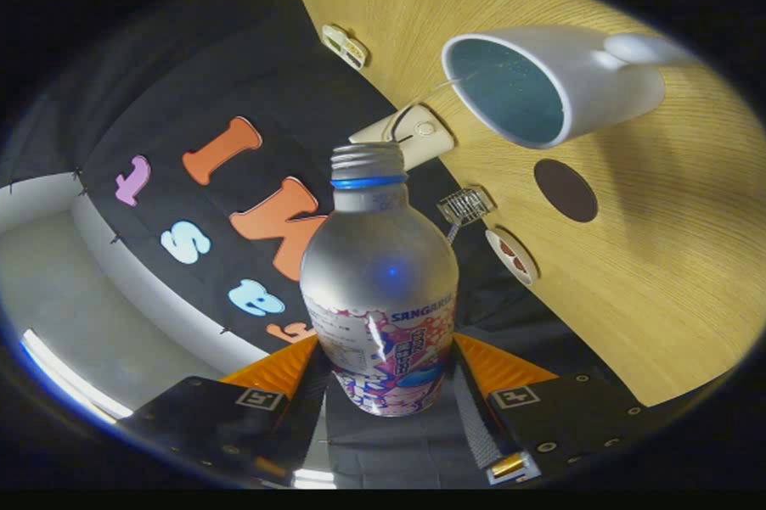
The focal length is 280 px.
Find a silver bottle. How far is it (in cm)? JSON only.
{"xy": [378, 262], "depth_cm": 8.8}
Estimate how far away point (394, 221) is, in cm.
9.4
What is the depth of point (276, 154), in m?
0.752
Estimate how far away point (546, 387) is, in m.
0.068
